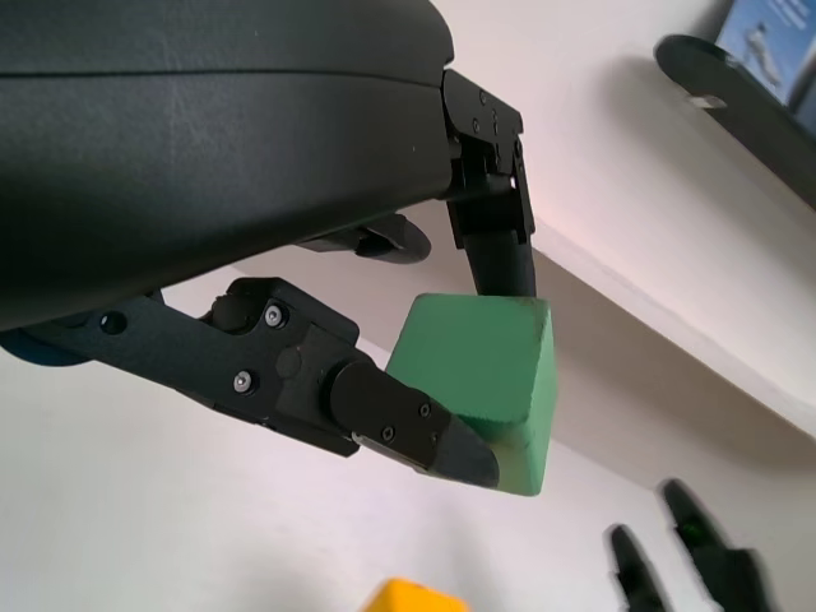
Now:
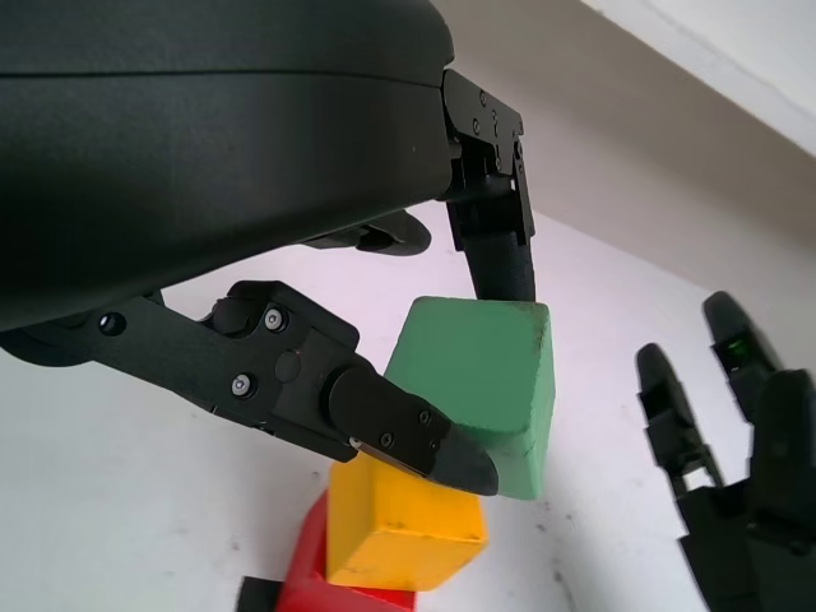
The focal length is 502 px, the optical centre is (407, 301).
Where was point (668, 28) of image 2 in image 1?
[587, 253]
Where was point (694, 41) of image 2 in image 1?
[606, 264]
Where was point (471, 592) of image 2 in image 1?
out of view
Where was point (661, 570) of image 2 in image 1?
out of view
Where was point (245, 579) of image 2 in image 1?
out of view
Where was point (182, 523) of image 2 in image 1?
out of view
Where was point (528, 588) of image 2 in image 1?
out of view
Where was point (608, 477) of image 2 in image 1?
out of view
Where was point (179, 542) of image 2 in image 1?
out of view
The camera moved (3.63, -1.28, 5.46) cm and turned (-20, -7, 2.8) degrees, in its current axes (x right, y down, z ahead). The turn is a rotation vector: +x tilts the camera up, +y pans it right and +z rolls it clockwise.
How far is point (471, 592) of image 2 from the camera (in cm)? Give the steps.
In image 1: out of view, so can't triangulate
Depth ≈ 25.9 cm
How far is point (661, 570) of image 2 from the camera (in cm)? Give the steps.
In image 1: out of view, so can't triangulate
Depth ≈ 33.5 cm
